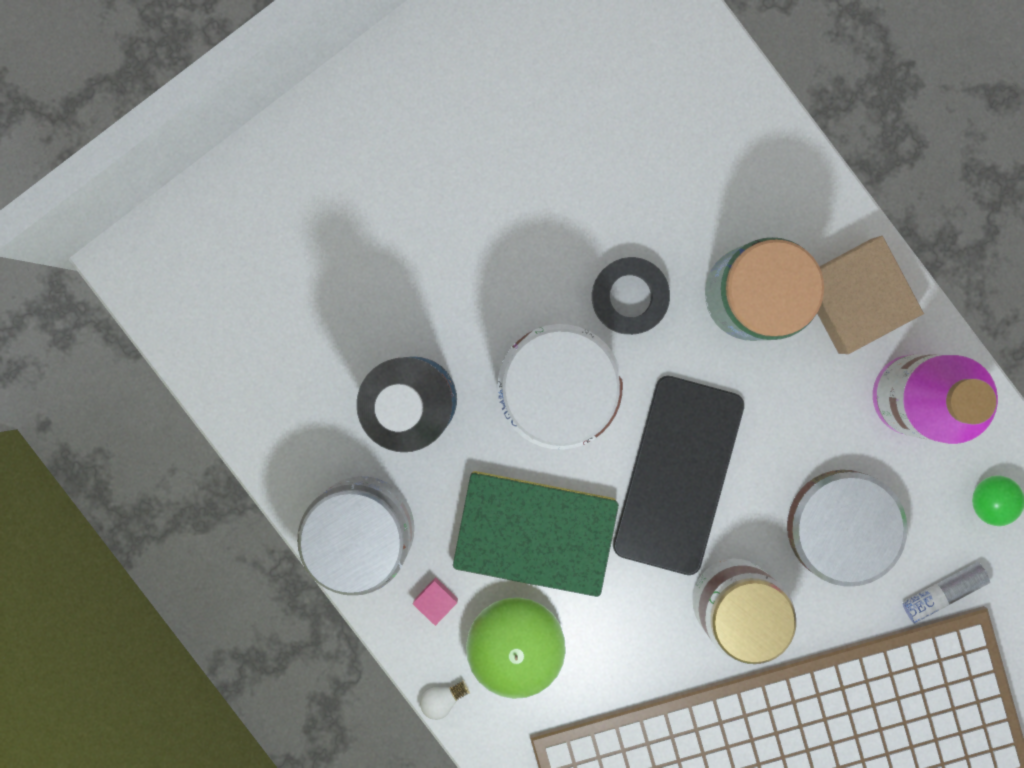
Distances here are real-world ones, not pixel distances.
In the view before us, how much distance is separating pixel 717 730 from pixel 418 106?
1.707 ft

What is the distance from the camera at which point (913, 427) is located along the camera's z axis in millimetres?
1177

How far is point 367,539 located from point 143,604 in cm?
86.9

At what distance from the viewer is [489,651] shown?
1213 mm

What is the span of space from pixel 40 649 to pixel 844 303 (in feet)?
2.70

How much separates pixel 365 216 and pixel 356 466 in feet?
0.62

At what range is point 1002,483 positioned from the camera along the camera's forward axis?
1.25 m

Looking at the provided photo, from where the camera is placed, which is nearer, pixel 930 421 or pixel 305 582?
pixel 930 421

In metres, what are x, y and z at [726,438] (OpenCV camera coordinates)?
(0.161, 0.041, 1.267)

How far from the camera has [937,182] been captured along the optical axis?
1987 mm

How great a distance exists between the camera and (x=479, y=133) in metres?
1.27

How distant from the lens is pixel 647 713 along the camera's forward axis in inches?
49.79

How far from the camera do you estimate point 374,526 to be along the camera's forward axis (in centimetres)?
117.1

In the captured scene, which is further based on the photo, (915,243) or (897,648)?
(915,243)

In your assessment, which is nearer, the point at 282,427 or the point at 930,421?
the point at 930,421

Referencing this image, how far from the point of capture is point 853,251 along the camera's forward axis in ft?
4.04

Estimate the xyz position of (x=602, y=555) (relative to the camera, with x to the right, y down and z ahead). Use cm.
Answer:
(6.7, 12.7, 125.0)

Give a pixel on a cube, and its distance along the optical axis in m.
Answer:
(435, 601), 1.252 m
